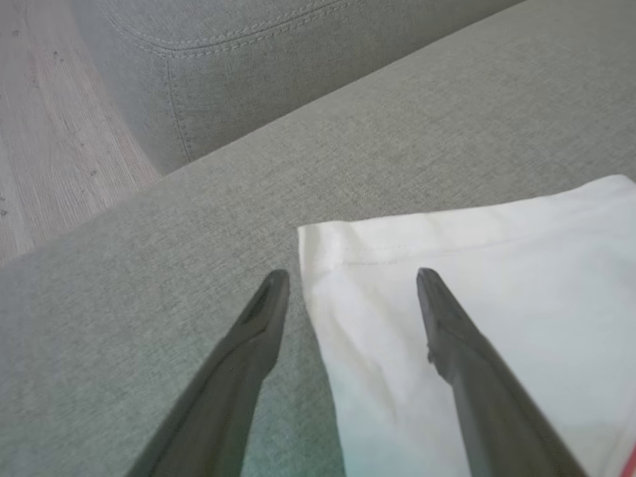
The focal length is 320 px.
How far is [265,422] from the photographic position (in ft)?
0.35

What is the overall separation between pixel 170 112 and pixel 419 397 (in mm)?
276

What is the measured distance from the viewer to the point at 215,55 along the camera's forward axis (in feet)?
0.81

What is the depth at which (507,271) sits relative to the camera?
0.386 feet

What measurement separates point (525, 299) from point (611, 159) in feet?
0.30

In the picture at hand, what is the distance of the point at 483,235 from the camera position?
12.7 cm

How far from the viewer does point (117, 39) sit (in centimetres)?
26.4

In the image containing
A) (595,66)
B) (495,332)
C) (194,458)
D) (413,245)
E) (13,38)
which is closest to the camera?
(194,458)

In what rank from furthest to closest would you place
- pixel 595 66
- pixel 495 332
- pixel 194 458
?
pixel 595 66, pixel 495 332, pixel 194 458

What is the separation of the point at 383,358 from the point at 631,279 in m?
0.10

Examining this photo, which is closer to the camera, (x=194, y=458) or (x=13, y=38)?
(x=194, y=458)

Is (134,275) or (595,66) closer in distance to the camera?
(134,275)

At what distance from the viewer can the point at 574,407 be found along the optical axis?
0.302ft

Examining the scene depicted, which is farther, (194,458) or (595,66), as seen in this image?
(595,66)

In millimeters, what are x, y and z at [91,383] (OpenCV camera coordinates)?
(-82, 53, 121)

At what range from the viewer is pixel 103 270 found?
14.5 cm

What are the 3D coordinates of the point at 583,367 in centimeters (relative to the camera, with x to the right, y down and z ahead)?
(9.0, 4.4, 9.7)

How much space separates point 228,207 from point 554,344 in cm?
14.1

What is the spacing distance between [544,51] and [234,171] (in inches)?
7.58

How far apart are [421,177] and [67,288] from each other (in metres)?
0.16

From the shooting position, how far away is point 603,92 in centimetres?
15.9

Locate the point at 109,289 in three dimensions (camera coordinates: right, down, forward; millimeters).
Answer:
(-85, 21, 139)

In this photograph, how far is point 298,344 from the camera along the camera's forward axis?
118 millimetres
